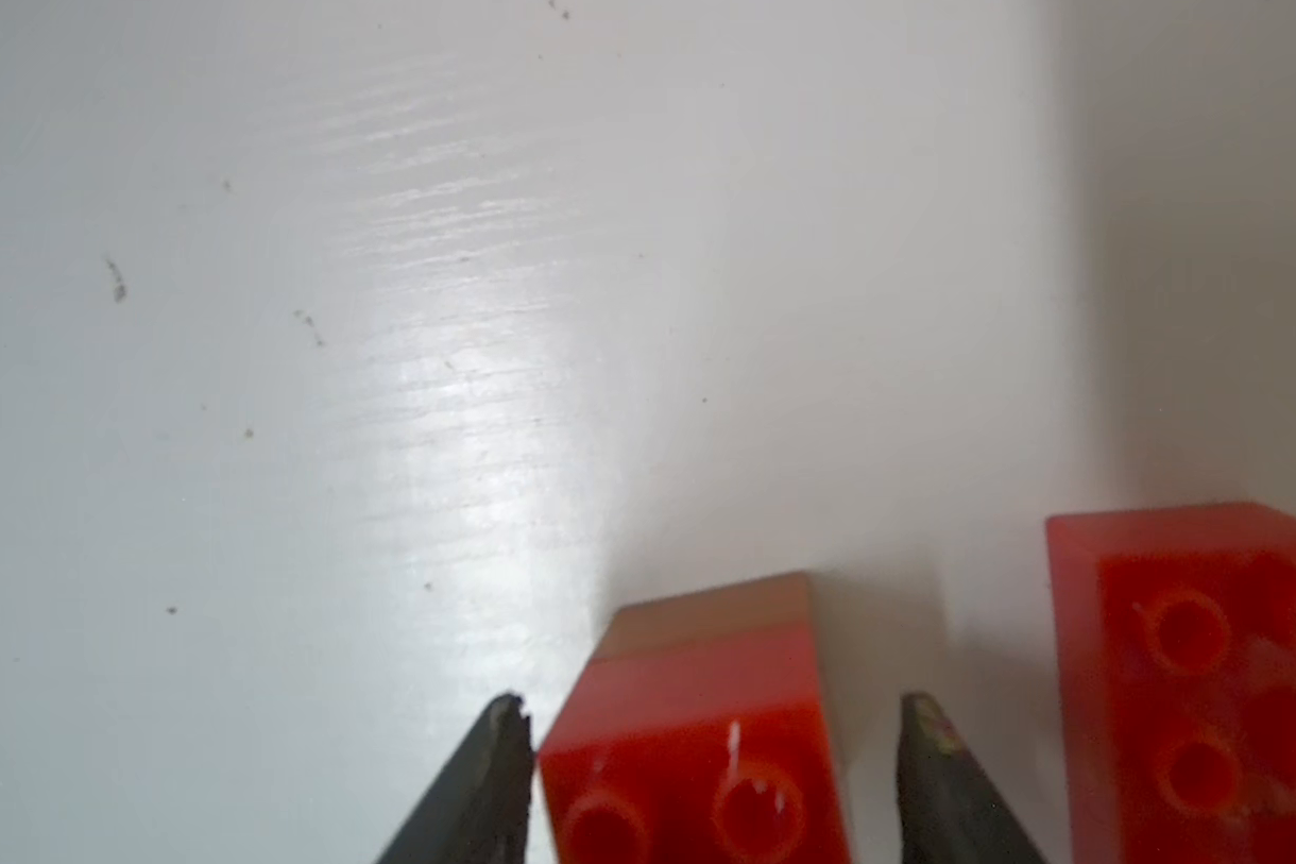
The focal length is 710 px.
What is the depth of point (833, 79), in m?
0.107
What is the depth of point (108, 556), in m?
0.117
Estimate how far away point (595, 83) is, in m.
0.109
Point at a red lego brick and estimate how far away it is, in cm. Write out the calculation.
Location: (685, 752)
Edge pixels: (555, 826), (835, 781)
Size in pixels = sqrt((835 - 555)^2 + (826 - 781)^2) = 284 px
Physical size: about 2.9 cm
Distance from the camera = focal length * physical size / size in pixels = 710 * 2.9 / 284 = 7.2 cm
